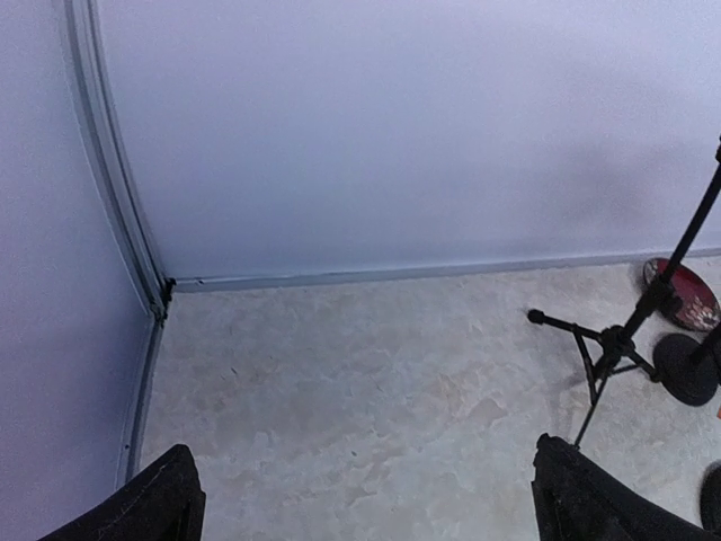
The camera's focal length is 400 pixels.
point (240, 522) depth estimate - 26.9 centimeters.
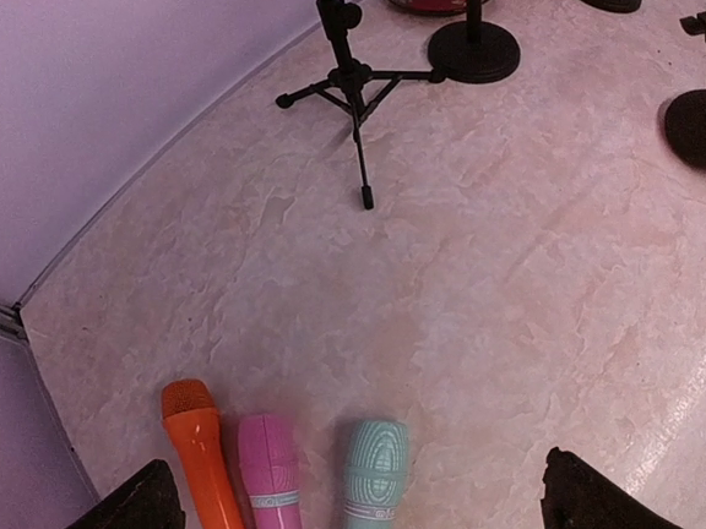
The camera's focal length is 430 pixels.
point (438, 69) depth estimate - 44.4 centimeters.
